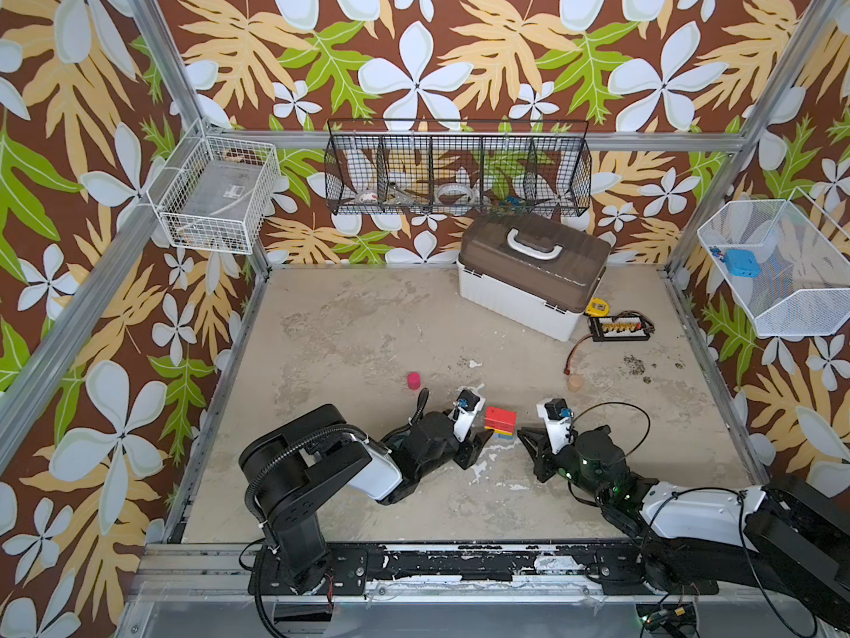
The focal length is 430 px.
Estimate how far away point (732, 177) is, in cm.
101.4
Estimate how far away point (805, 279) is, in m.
0.806
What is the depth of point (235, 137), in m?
0.929
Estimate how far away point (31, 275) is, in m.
0.556
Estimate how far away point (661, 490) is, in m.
0.628
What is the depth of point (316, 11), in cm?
77.1
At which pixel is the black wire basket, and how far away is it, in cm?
(383, 166), 98.5 cm
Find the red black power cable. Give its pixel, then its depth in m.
(566, 371), 1.012 m
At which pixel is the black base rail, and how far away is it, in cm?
(617, 568), 76.0 cm
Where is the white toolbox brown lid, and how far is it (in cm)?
(537, 273), 96.4 cm
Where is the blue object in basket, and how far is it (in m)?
(742, 262), 0.872 m
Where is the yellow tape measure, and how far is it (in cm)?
(597, 307), 111.2 cm
